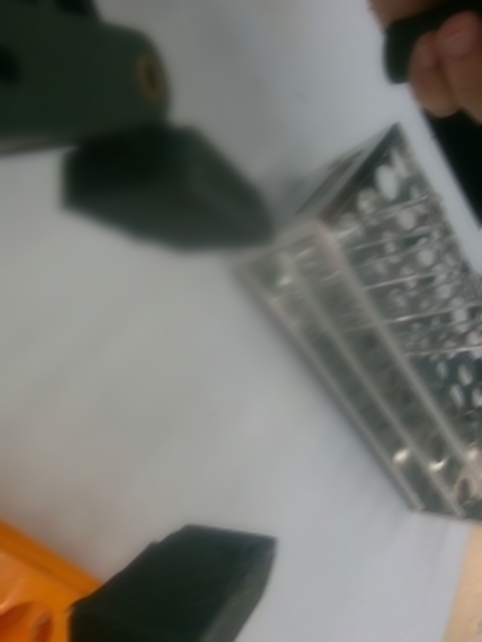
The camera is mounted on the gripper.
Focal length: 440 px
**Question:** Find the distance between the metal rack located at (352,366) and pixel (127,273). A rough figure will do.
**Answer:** 134 mm

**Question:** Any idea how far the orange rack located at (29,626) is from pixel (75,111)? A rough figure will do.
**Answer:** 142 mm

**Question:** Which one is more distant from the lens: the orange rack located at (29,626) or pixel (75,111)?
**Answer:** The orange rack located at (29,626)

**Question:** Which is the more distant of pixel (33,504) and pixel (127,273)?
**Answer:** Pixel (127,273)

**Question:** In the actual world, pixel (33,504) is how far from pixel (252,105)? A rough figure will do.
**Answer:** 259 mm

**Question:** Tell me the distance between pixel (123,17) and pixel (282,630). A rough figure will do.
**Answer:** 345 mm

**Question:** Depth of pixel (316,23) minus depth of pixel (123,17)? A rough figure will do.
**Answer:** 105 mm

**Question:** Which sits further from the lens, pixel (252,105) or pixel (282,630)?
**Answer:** Pixel (252,105)

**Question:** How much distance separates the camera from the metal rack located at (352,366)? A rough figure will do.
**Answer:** 251 mm

